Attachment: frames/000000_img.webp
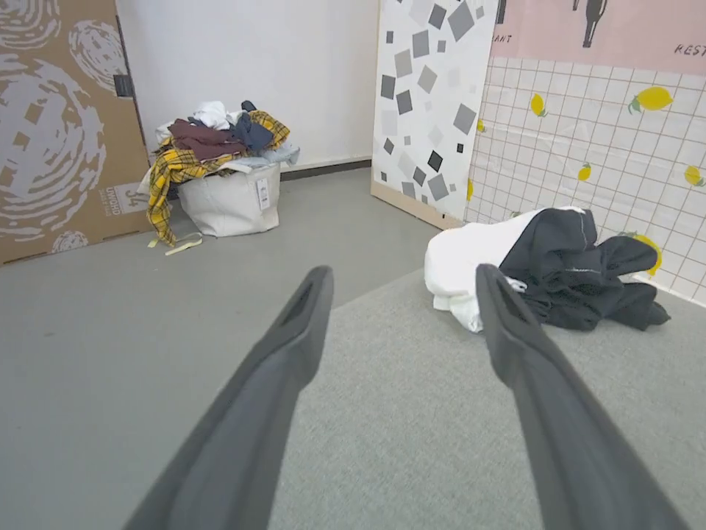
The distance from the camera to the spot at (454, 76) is 109.4 cm.
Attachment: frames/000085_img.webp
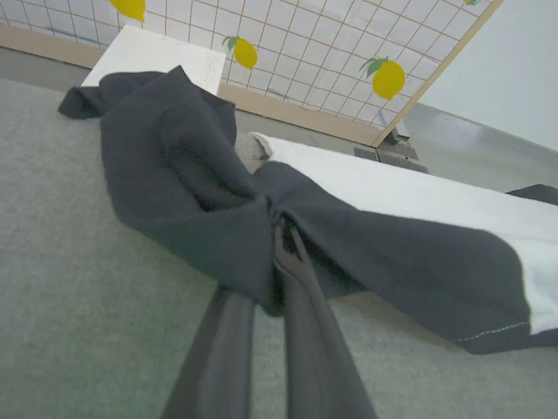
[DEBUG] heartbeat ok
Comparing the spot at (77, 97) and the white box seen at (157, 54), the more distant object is the white box seen at (157, 54).
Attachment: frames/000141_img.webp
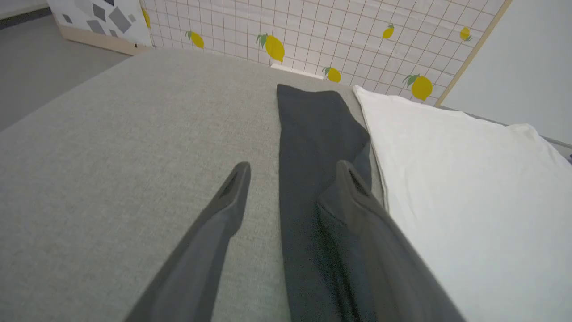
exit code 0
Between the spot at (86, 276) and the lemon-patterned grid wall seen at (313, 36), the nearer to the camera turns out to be the spot at (86, 276).
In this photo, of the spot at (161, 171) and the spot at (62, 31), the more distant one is the spot at (62, 31).
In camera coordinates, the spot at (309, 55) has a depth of 82.6 cm.
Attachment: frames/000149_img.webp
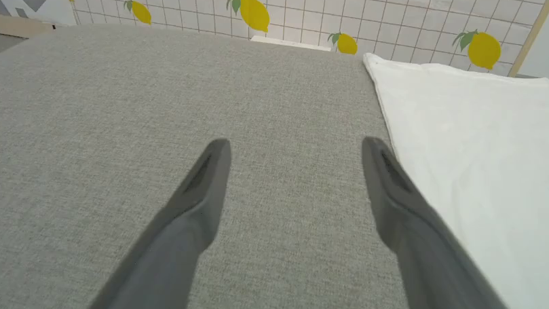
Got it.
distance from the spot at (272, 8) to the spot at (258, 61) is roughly 54.0 cm
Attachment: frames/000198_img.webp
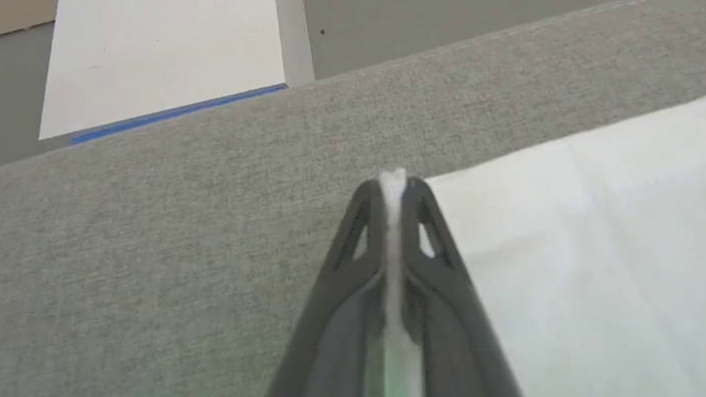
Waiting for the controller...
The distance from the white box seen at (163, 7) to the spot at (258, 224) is 39.7 cm.
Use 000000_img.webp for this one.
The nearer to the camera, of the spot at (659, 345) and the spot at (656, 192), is the spot at (659, 345).
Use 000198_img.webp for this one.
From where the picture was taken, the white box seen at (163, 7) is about 45.5 cm away.
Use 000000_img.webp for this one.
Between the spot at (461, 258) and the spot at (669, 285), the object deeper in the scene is the spot at (669, 285).
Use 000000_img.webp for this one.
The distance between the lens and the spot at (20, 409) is 69.6 cm.
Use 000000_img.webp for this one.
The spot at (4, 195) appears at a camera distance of 105.6 cm.
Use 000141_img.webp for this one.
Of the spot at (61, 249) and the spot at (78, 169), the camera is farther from the spot at (78, 169).
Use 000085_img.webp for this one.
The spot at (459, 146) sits 99.3 cm from the camera.
